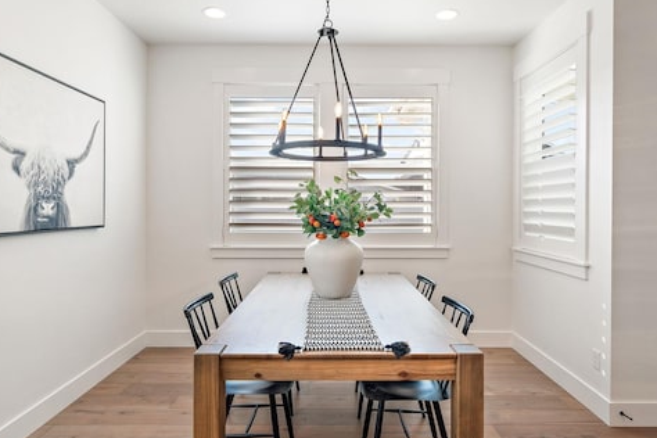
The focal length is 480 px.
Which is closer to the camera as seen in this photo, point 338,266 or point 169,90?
point 338,266

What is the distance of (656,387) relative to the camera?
9.10 feet

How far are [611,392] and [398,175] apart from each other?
227 centimetres

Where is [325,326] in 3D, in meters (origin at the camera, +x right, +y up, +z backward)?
(-0.01, -0.48, -2.15)

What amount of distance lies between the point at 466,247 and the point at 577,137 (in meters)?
1.43

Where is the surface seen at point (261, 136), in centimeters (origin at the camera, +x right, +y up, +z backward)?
(-59, 73, -420)

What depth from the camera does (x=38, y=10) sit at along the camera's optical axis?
8.83 feet

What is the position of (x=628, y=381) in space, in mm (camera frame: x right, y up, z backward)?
(1750, -948, -2778)

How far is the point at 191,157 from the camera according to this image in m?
4.24

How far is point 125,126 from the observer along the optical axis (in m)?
3.85

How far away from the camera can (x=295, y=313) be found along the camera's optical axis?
2426 mm

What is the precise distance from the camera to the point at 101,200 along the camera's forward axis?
11.2 feet

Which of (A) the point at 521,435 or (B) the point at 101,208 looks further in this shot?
(B) the point at 101,208

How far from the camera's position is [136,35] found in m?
3.98

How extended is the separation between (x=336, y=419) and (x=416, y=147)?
238 cm

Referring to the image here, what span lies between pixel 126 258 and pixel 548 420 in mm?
3240

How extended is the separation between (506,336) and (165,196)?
3282mm

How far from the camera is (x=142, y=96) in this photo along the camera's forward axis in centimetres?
414

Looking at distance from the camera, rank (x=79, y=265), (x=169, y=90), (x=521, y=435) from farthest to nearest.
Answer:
(x=169, y=90)
(x=79, y=265)
(x=521, y=435)

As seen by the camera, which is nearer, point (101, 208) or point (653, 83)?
point (653, 83)

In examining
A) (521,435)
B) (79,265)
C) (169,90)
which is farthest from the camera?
(169,90)

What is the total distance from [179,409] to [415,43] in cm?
339

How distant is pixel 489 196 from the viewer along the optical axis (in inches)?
167
